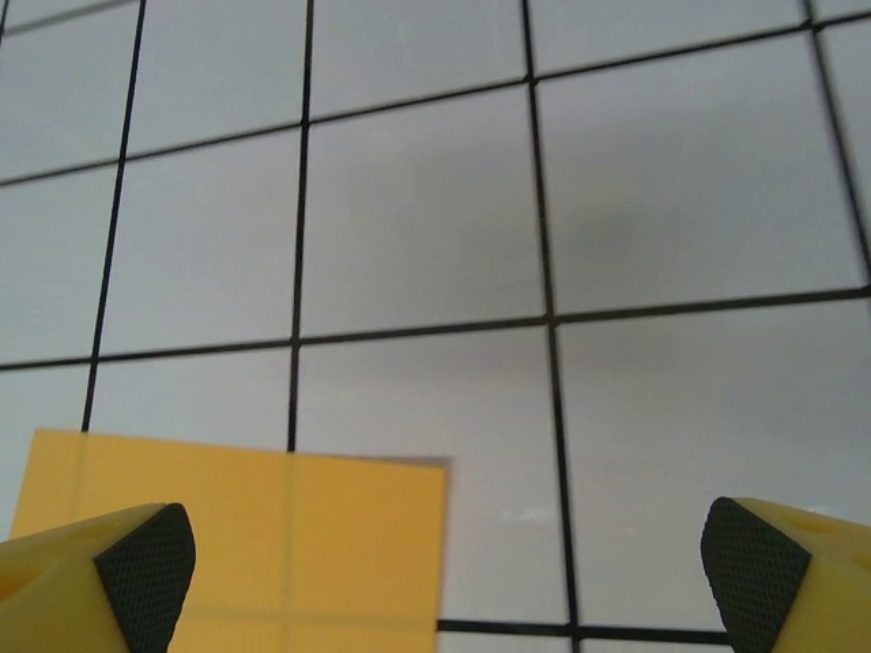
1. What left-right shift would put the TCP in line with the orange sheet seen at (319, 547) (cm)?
4.4cm to the left
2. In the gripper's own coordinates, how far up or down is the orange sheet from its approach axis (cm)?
8.3cm down
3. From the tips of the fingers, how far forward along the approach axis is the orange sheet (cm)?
7.0cm
